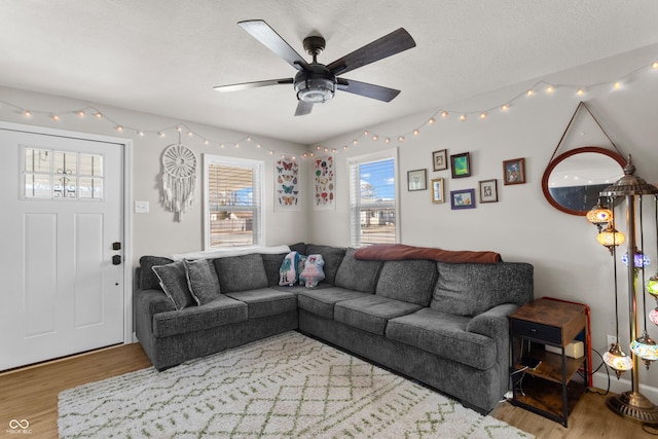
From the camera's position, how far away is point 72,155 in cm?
326

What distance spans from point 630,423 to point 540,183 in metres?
1.76

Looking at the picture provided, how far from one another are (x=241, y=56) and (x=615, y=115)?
2.80 metres

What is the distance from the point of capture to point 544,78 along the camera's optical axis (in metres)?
2.78

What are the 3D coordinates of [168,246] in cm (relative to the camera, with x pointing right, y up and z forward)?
(-185, -31, 380)

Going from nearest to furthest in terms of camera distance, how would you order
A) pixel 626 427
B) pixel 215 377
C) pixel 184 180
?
pixel 626 427 < pixel 215 377 < pixel 184 180

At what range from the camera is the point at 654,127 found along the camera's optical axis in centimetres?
230

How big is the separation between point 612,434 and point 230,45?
345 centimetres

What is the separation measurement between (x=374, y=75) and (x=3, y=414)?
3675 mm

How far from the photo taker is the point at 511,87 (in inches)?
117

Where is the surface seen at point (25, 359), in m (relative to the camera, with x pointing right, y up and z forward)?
(-2.75, -1.26, 2.99)

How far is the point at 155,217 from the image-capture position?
3.72 metres

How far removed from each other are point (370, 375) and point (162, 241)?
2681mm

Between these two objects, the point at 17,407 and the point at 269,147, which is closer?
the point at 17,407

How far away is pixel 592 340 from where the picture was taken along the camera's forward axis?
8.48 feet

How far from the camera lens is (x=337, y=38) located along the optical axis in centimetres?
219

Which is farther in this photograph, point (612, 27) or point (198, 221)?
point (198, 221)

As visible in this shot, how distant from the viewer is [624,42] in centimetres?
228

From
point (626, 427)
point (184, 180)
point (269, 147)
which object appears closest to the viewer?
point (626, 427)

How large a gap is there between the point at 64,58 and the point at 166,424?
2.66 metres

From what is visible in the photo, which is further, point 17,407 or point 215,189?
point 215,189

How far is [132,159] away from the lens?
3562 mm

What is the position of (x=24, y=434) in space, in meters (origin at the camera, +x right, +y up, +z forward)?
(-1.88, -1.33, 2.04)
